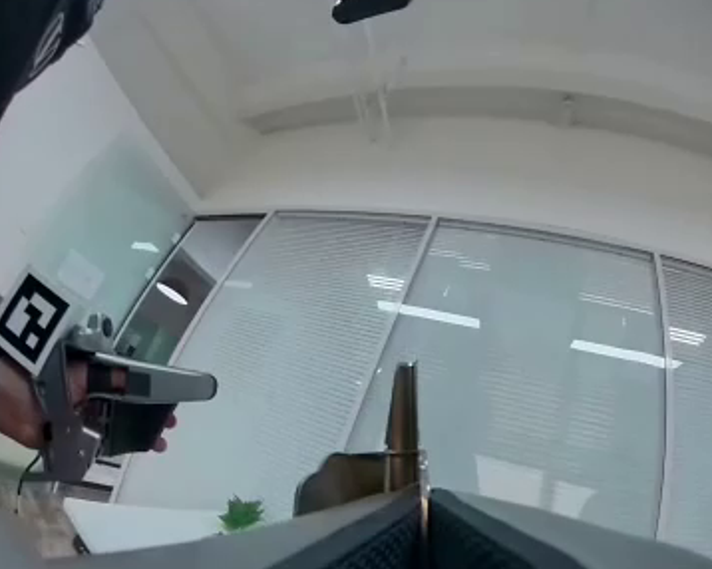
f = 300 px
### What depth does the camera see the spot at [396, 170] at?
207.0 centimetres

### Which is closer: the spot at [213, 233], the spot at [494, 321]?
the spot at [494, 321]

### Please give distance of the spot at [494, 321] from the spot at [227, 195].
247.1 centimetres

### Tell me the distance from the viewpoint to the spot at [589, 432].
72.5 centimetres

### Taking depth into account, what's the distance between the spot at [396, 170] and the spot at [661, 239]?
167.9 centimetres

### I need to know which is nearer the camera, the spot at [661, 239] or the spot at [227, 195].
the spot at [661, 239]

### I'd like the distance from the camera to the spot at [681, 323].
80.4 centimetres

